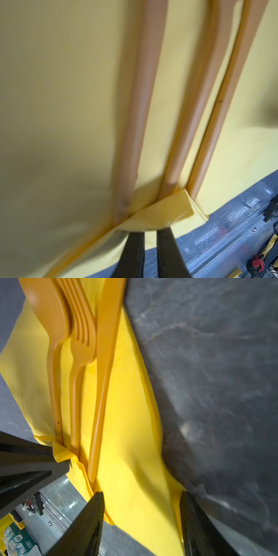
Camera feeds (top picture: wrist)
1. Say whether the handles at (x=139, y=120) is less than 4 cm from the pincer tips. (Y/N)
N
